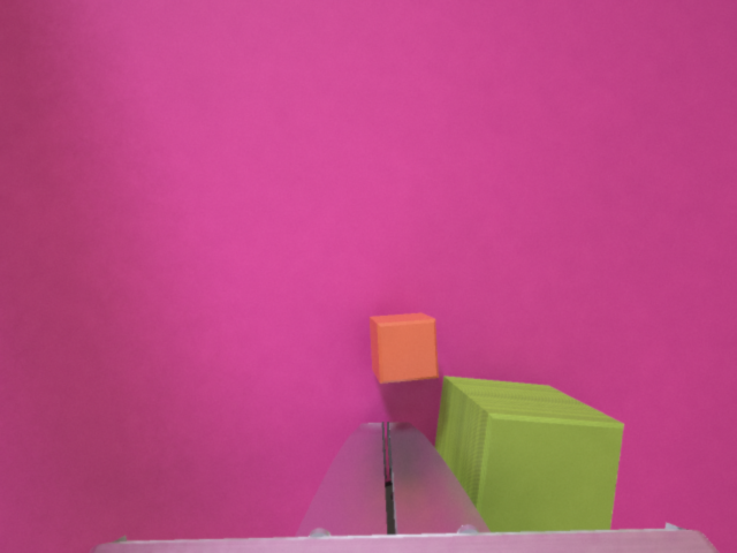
**Question:** I need to know which is nearer the camera, the surface at (569,9) or the cube at pixel (529,455).
[A] the surface at (569,9)
[B] the cube at pixel (529,455)
**Answer:** B

**Question:** I need to know which is nearer the camera, the block at pixel (403,347) or the surface at (483,256).
[A] the block at pixel (403,347)
[B] the surface at (483,256)
**Answer:** A

**Question:** What depth would a depth sensor at the camera report for the surface at (36,302)?
[A] 149 millimetres
[B] 89 millimetres
**Answer:** A

**Question:** The surface at (331,282) — depth?
[A] 163 millimetres
[B] 88 millimetres
[C] 26 millimetres
[D] 47 millimetres
**Answer:** A

**Question:** Calculate the distance from the cube at pixel (529,455) to the block at pixel (403,347).
[A] 93 millimetres
[B] 50 millimetres
**Answer:** B

